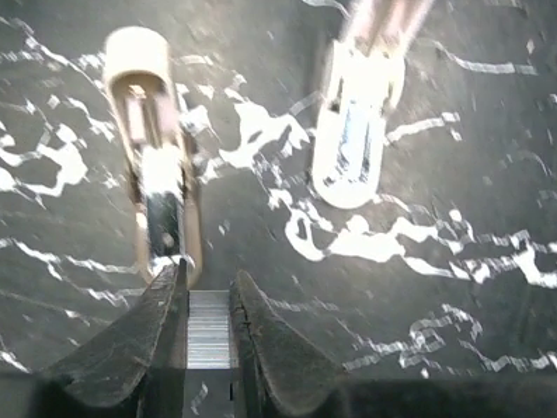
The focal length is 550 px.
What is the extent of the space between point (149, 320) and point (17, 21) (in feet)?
0.607

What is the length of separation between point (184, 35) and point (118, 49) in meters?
0.073

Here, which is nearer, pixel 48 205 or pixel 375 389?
pixel 375 389

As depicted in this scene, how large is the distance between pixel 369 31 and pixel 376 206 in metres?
0.076

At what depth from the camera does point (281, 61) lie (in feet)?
0.787

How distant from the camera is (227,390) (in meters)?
0.243

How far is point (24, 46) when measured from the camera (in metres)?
0.228

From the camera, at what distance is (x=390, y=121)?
24.6 centimetres

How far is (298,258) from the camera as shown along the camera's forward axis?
0.244m

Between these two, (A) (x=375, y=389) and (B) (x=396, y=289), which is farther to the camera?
(B) (x=396, y=289)

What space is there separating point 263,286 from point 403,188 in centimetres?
7.5

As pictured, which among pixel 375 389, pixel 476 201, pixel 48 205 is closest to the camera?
pixel 375 389

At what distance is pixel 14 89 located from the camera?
0.228m

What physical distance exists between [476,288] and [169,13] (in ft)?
0.592

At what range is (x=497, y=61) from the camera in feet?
0.821

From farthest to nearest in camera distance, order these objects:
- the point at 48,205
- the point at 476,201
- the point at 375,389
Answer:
the point at 476,201
the point at 48,205
the point at 375,389

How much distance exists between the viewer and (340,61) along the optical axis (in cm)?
21.9

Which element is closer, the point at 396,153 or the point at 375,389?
the point at 375,389

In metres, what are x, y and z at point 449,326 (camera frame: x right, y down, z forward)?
(0.075, 0.052, 0.253)

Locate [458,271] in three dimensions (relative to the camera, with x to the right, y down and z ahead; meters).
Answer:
(0.078, 0.028, 0.252)

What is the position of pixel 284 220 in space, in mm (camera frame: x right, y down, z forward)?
(2, 5, 243)

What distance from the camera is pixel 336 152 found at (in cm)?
23.4

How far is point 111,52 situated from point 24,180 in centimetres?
9.4
